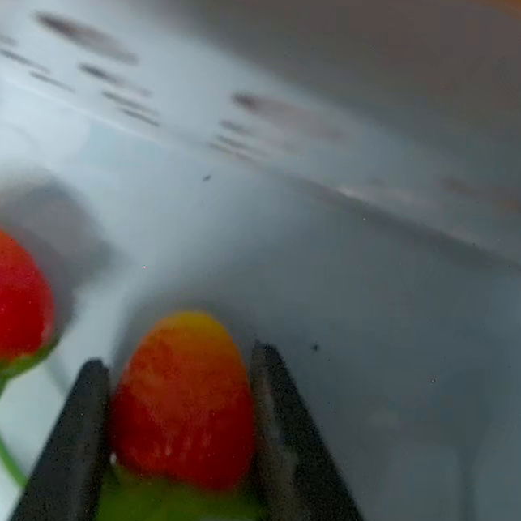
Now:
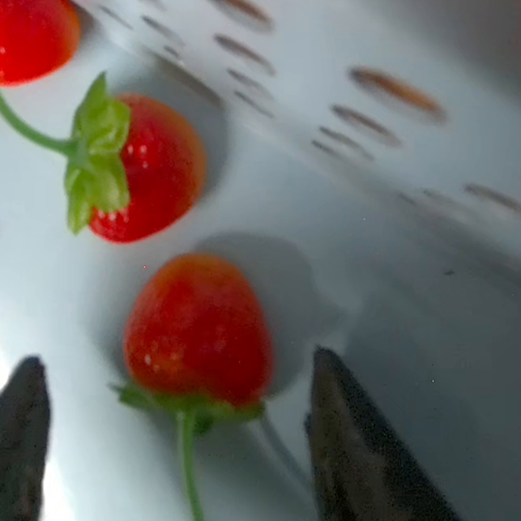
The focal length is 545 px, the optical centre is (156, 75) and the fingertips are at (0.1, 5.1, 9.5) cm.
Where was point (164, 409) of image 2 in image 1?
out of view
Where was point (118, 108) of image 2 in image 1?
out of view
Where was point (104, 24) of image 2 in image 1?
out of view
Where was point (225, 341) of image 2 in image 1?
[6, 303]
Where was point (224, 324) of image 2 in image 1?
[0, 287]
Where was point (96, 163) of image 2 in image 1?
out of view
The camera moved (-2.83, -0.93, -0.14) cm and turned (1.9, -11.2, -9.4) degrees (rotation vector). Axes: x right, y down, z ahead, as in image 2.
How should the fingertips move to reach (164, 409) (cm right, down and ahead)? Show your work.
Match in image 1: out of view, so can't triangulate
Estimated depth: about 9.8 cm
Right of the camera: about 0.1 cm
Down from the camera: about 5.6 cm
From the fingertips = (right, down, depth) - fingertips = (0.1, 5.6, 9.8) - (0.1, 5.1, 9.5) = (0.0, 0.5, 0.3) cm
If I closed now, would that point be between the fingertips? yes
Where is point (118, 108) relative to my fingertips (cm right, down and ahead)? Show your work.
Match in image 1: out of view, so can't triangulate
Estimated depth: about 9.8 cm
Right of the camera = (x - centre x) * depth / focal length = (118 - 156) * 9.8 / 545 = -0.7 cm
Down from the camera = (y - centre y) * depth / focal length = (108 - 75) * 9.8 / 545 = 0.6 cm
From the fingertips = (right, down, depth) - fingertips = (-0.7, 0.6, 9.8) - (0.1, 5.1, 9.5) = (-0.8, -4.5, 0.3) cm
If I closed now, would that point be between the fingertips? no
